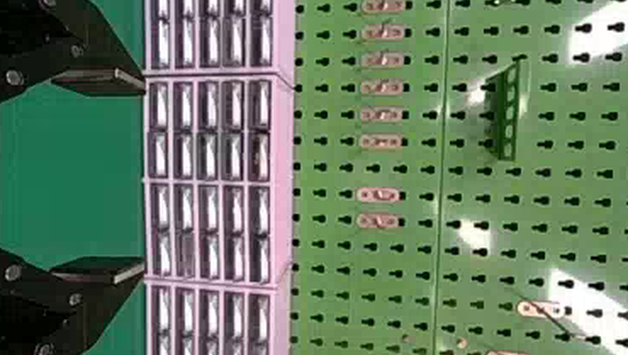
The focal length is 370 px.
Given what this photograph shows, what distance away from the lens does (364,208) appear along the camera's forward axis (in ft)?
2.32

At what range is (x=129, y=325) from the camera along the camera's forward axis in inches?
22.51

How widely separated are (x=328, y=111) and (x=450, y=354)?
52.2 centimetres

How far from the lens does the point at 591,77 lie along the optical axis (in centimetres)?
64.2

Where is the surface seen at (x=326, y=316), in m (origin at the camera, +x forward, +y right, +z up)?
(0.727, 0.025, -0.276)

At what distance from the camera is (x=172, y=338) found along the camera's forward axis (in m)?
0.59

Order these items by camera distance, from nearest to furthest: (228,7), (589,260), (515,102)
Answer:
(228,7), (515,102), (589,260)

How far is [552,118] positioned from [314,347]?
0.62m

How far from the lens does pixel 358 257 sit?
0.71 meters

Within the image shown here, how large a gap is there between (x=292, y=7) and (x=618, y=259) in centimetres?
73.3

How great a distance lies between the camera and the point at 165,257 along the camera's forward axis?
59.4 centimetres

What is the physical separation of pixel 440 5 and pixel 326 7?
209mm

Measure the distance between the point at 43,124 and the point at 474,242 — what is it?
69.0 cm

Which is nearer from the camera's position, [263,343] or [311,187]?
[263,343]

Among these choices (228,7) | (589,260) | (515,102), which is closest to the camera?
(228,7)

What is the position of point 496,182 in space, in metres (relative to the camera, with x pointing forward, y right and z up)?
(0.674, 0.331, -0.009)

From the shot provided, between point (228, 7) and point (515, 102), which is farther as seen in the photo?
point (515, 102)

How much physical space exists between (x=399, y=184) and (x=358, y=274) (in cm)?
19.1

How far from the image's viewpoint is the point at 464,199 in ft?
2.24

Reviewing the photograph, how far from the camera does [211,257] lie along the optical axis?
1.917ft

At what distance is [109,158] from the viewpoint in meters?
0.51

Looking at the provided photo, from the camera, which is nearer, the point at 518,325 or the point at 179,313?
the point at 179,313

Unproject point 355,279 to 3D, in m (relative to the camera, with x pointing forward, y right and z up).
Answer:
(0.717, 0.080, -0.198)
